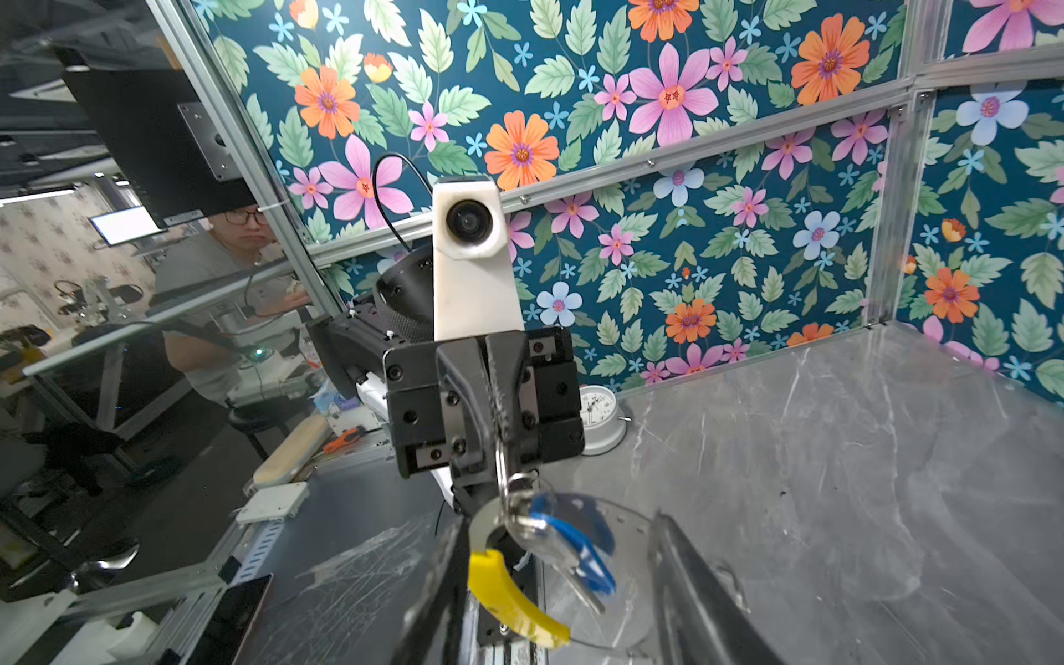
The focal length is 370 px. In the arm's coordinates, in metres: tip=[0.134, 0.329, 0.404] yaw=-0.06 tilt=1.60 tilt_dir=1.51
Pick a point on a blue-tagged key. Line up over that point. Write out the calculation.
Blue-tagged key: pixel (575, 553)
Where the gripper would land: (567, 577)
Gap right in the picture ≈ 0.003 m
Gap up in the picture ≈ 0.005 m
Picture right, in the arm's axes = (cos(yaw), sin(yaw)) = (cos(-0.06), sin(-0.06)) = (0.998, -0.060)
Picture up, in the arm's axes = (-sin(yaw), cos(yaw)) = (0.060, 0.998)
Move = gap right × picture right + gap up × picture up = 0.003 × (0.998, -0.060) + 0.005 × (0.060, 0.998) = (0.003, 0.005) m
Target = tip + move = (0.134, 0.329) + (0.003, 0.005) = (0.137, 0.334) m
Length of the move = √(0.003² + 0.005²) = 0.006 m
Lined up before the move (within 0.02 m)? 0.006 < 0.02, so yes
